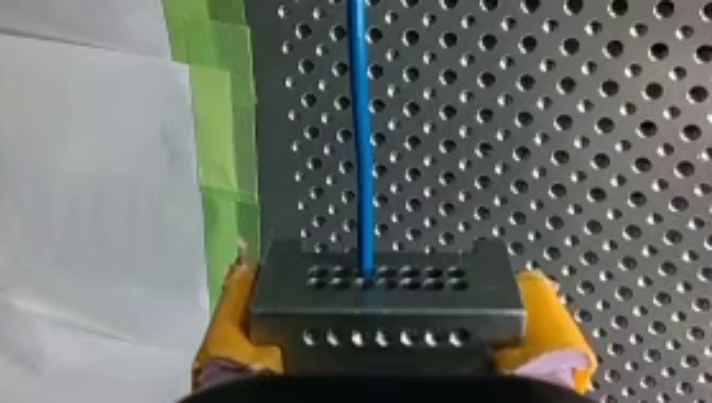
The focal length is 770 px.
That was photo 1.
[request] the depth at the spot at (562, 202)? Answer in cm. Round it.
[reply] ~41 cm.
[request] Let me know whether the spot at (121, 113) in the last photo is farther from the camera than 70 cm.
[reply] No.
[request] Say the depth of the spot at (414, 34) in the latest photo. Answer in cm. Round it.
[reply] ~40 cm.
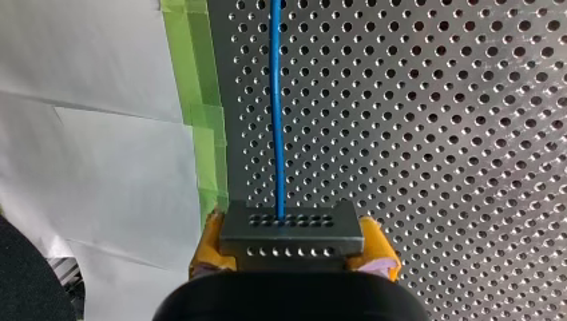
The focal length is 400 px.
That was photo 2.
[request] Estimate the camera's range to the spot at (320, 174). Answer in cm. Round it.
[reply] ~43 cm.
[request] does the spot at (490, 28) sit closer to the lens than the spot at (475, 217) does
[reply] Yes.
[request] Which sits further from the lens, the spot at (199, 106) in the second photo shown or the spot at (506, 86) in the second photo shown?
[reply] The spot at (199, 106) in the second photo shown.
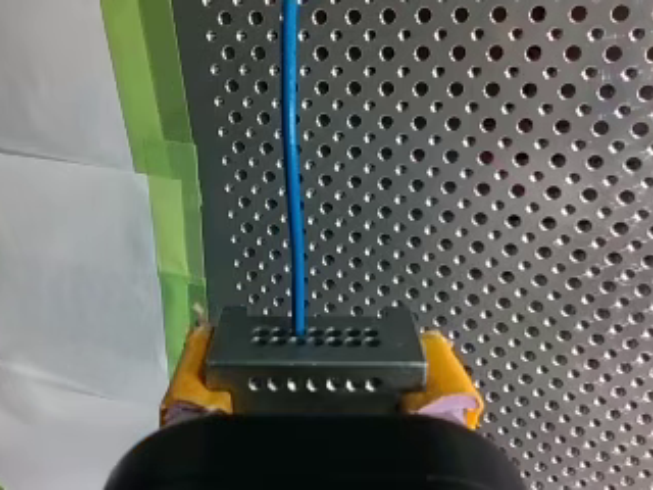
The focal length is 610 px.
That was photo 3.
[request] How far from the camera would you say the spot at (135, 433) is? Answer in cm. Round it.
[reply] ~59 cm.
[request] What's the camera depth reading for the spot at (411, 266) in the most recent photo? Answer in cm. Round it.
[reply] ~43 cm.
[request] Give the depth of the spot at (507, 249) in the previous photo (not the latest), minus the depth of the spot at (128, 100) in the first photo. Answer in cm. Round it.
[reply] -7 cm.
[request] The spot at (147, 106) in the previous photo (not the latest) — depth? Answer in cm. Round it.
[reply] ~46 cm.
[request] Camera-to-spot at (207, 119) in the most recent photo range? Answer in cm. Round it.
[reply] ~41 cm.
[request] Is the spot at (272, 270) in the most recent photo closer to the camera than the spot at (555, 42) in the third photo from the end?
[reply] No.
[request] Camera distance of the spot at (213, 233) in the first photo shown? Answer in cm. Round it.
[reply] ~51 cm.
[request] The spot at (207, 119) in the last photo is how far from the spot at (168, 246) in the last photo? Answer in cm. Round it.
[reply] ~11 cm.
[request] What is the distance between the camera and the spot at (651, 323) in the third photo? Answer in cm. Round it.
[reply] ~40 cm.
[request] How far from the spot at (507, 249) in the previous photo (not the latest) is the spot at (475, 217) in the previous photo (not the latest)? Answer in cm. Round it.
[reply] ~5 cm.
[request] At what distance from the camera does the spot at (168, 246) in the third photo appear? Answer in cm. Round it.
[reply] ~47 cm.
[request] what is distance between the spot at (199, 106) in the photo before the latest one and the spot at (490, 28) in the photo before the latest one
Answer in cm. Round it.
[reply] ~29 cm.
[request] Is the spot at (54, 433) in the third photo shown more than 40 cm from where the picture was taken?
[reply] Yes.
